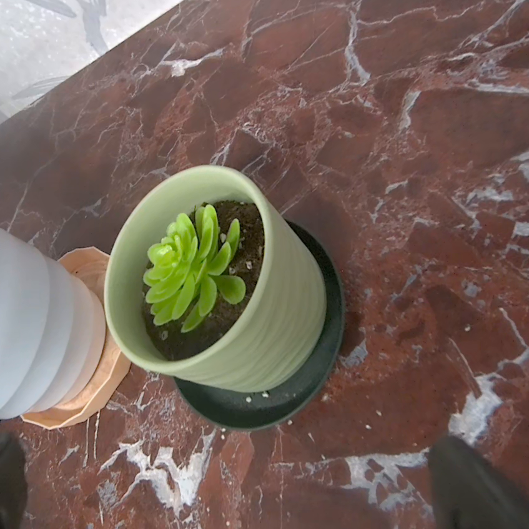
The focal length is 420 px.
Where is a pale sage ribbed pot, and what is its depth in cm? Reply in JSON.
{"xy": [269, 339], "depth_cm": 20.2}
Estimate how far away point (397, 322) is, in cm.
24.1
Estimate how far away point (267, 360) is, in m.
0.213
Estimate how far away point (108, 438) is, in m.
0.309
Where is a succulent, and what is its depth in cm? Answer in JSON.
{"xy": [186, 276], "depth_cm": 21.8}
